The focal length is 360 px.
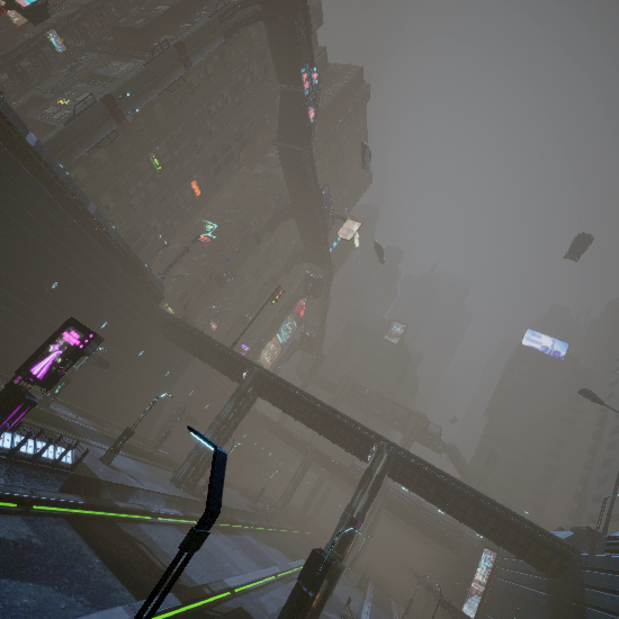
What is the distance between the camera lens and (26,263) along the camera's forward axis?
2588 centimetres

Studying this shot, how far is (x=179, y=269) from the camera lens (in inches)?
2211

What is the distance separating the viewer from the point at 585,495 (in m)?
58.3

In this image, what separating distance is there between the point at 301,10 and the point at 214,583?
156 feet

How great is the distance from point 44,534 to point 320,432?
2047 centimetres

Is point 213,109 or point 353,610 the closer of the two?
point 353,610

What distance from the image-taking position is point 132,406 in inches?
1575

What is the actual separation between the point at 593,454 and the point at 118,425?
7662 centimetres

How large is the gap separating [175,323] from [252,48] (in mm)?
38425

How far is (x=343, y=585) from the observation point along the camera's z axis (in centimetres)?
3757

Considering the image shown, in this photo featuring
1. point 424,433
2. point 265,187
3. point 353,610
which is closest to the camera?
point 353,610

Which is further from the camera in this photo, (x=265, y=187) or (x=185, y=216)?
(x=265, y=187)

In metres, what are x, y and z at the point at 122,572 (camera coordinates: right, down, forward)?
(-7.95, 11.14, 14.70)

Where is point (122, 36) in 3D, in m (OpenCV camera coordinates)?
(-21.71, -31.39, 42.36)

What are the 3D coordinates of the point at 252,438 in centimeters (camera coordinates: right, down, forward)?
(-1150, 2594, 7104)

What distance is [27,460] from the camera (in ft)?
51.1

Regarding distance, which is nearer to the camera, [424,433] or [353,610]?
[353,610]

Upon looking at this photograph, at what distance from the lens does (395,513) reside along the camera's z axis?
182 ft

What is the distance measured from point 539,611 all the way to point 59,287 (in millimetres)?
41929

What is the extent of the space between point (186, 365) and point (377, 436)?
26764 millimetres

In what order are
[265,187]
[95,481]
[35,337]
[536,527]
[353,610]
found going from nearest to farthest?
[95,481], [536,527], [35,337], [353,610], [265,187]

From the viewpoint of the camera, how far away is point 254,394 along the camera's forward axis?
34.8 meters

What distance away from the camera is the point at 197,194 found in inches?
1922
